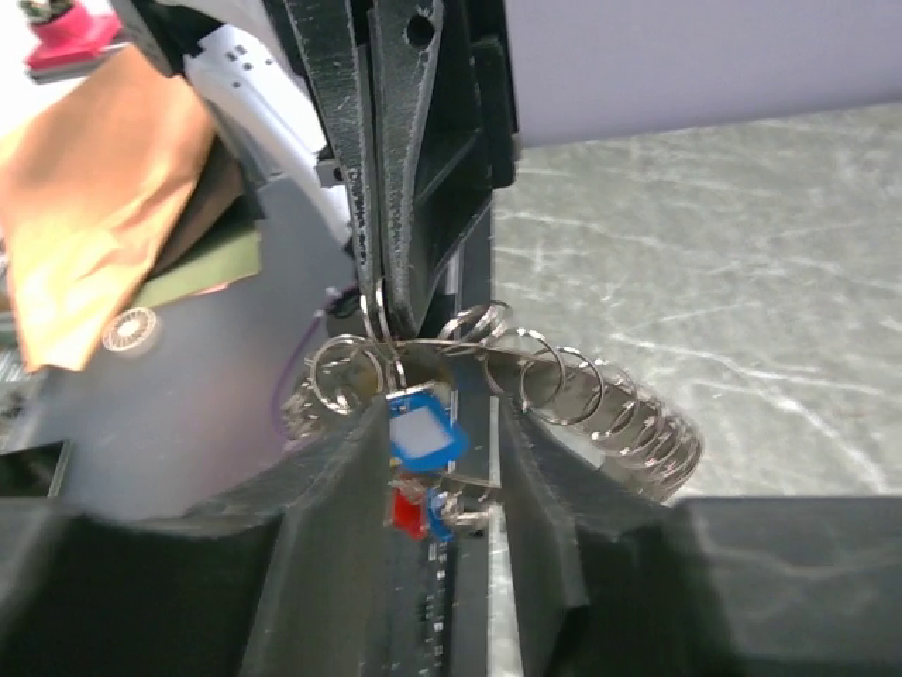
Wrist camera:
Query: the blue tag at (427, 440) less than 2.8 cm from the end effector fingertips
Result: yes
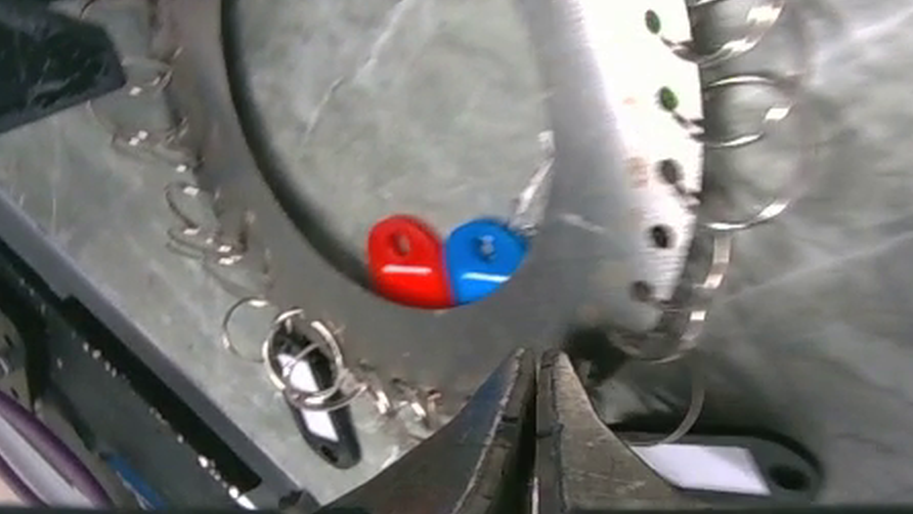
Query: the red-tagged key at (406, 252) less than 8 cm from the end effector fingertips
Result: yes
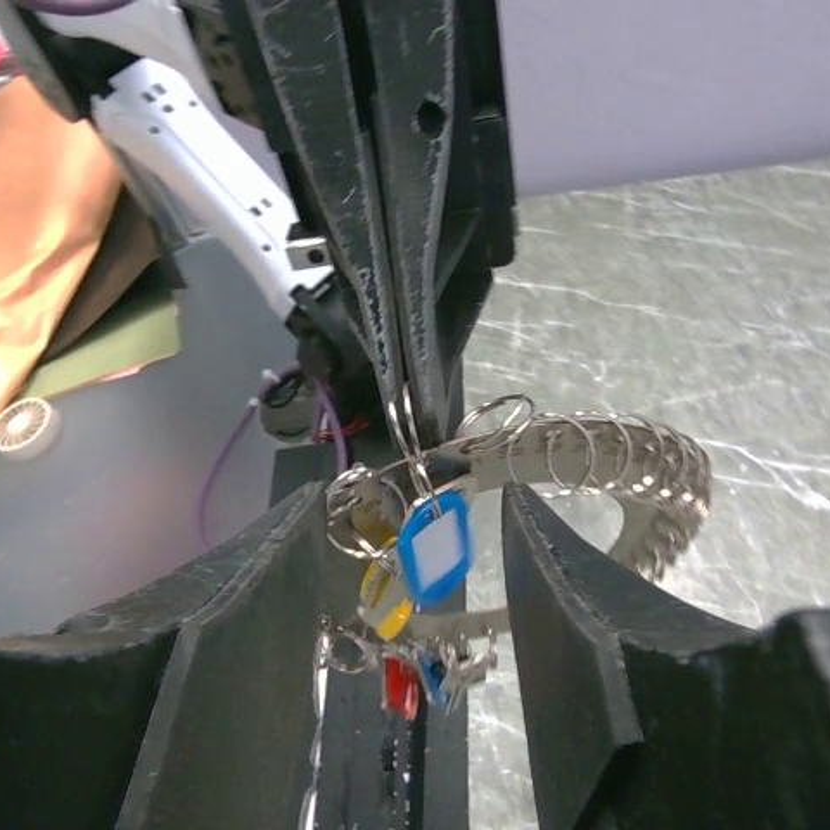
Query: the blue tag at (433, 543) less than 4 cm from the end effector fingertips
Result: yes
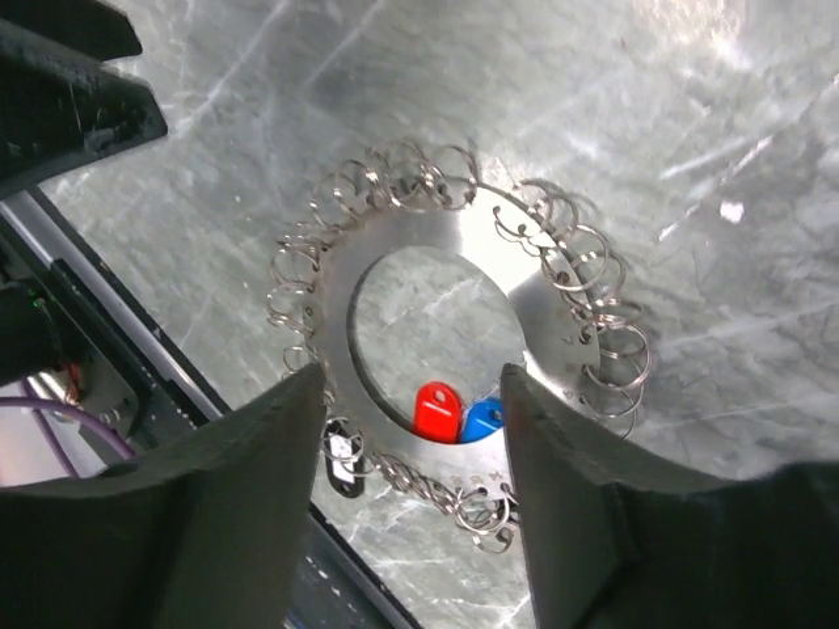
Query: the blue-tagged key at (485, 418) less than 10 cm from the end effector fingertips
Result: yes
